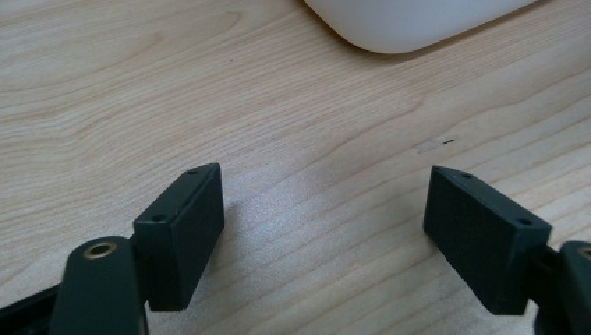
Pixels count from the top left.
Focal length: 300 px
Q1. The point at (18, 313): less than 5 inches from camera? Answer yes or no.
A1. yes

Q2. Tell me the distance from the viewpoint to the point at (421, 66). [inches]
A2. 5.6 inches

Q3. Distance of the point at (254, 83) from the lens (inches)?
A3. 5.4 inches

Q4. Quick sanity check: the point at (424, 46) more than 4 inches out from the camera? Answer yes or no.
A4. yes

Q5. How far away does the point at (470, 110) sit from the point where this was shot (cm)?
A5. 13.0 centimetres

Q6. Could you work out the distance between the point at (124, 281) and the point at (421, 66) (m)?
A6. 0.144 metres

